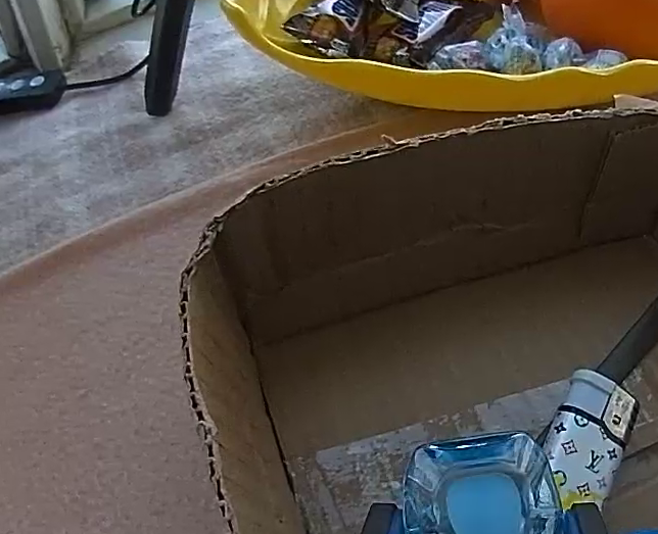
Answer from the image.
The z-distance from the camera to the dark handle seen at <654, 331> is 18.8 cm.
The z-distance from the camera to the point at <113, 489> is 18.4 cm.
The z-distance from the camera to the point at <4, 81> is 32.4 cm.
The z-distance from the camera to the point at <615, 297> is 20.0 cm.
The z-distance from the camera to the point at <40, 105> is 31.9 cm.
